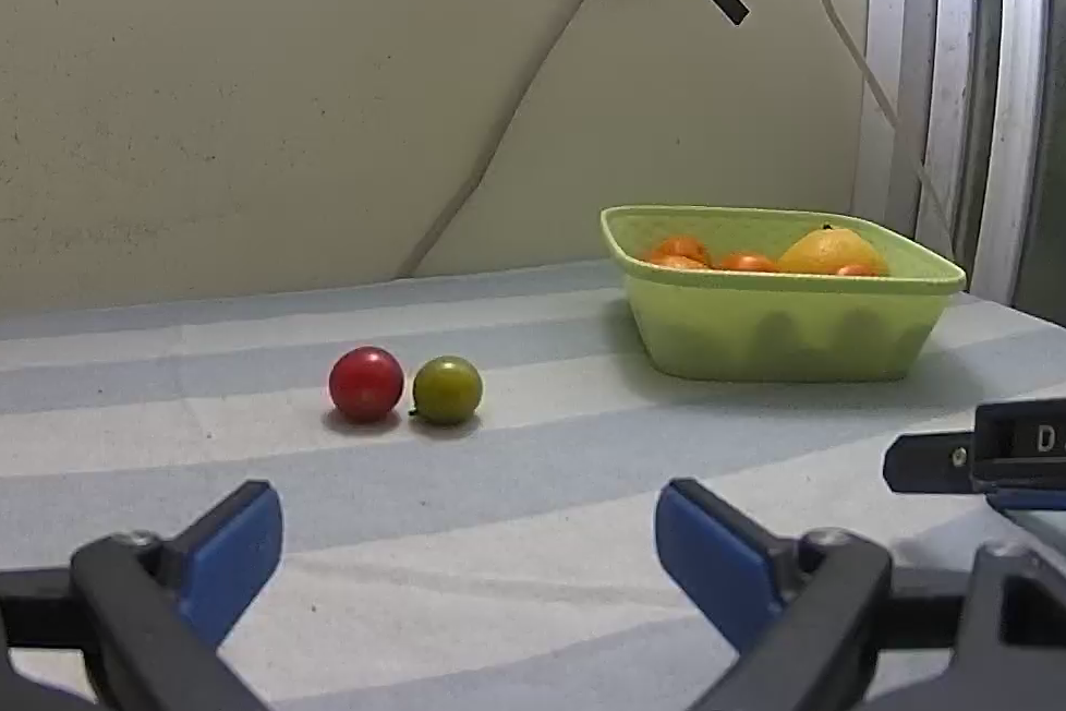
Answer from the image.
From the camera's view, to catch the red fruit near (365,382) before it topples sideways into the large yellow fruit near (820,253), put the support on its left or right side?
right
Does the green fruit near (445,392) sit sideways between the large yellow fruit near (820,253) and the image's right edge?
no
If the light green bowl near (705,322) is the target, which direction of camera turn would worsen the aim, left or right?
left
